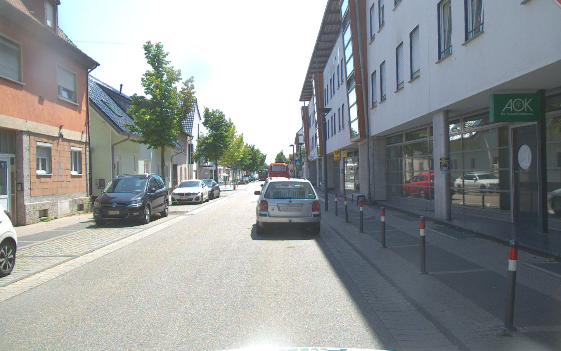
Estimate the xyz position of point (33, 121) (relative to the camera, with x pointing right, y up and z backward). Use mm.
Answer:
(-9348, 1803, -17528)

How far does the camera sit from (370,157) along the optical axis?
2179cm

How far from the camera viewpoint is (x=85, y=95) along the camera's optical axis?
22.8 meters

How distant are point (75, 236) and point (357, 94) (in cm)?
1343

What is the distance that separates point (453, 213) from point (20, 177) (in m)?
14.7

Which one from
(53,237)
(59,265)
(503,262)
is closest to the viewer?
(503,262)

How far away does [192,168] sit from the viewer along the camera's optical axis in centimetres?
5602

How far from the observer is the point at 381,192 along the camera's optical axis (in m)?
21.5

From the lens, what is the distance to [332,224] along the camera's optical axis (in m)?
15.0

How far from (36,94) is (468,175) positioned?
51.1 ft

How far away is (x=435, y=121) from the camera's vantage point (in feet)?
43.7

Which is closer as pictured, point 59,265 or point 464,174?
point 59,265

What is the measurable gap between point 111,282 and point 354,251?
185 inches

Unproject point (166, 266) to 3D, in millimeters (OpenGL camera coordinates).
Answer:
(-2083, -1566, -8293)

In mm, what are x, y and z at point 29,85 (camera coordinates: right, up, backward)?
(-9404, 3055, -17380)

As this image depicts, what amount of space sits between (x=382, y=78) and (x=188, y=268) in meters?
13.6

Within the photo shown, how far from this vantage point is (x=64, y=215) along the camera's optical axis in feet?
65.9

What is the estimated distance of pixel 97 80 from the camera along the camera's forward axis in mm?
34350

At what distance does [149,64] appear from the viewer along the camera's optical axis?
21255 millimetres

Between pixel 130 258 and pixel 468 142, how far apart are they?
12.2 m

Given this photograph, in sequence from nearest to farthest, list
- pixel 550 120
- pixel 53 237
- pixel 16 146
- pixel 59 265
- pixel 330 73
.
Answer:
pixel 59 265 < pixel 550 120 < pixel 53 237 < pixel 16 146 < pixel 330 73

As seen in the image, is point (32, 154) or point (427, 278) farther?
point (32, 154)

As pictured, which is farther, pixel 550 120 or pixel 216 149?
pixel 216 149
